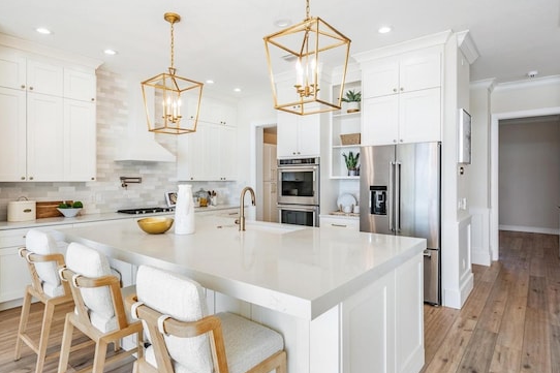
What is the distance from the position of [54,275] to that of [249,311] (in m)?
1.30

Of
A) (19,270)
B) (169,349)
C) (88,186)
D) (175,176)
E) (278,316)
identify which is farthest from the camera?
(175,176)

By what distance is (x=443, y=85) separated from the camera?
3531 mm

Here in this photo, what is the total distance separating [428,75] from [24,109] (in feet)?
14.0

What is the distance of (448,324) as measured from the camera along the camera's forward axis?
309cm

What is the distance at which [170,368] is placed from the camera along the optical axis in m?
1.29

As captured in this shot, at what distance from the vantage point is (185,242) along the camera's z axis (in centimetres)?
220

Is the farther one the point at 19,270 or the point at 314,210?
the point at 314,210

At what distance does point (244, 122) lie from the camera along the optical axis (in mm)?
6114

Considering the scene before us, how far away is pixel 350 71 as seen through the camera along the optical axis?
4.46 metres

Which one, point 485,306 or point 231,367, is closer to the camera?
point 231,367

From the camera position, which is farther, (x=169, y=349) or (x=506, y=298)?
(x=506, y=298)

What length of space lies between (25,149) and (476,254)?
240 inches

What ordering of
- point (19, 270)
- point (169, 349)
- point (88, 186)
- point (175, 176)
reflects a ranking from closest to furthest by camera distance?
point (169, 349)
point (19, 270)
point (88, 186)
point (175, 176)

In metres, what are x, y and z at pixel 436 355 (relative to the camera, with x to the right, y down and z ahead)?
(1.15, 1.24, 2.53)

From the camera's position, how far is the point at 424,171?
3583 millimetres

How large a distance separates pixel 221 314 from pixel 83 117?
11.3 feet

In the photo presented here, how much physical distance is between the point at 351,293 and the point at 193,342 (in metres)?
0.63

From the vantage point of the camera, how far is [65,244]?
366cm

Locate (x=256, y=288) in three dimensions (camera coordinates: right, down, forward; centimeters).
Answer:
(-9, 39, 131)

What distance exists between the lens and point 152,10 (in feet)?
9.64

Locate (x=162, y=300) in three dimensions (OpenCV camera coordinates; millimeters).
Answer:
(-419, 406, 1229)

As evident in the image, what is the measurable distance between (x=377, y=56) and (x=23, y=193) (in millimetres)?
4326
